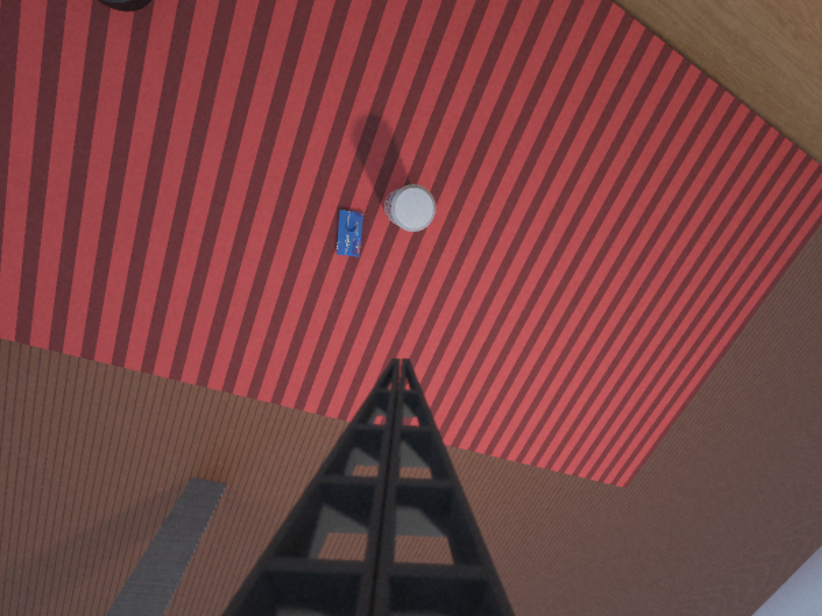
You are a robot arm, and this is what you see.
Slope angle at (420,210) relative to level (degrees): 0
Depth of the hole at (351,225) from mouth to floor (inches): 0.3
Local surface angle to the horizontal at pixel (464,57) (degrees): 0
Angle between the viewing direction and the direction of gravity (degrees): 21
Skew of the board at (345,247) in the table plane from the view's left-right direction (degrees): 82
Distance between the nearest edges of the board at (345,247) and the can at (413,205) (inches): 1.3
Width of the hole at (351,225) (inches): 0.7
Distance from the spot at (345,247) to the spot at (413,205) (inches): 6.5
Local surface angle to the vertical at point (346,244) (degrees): 90
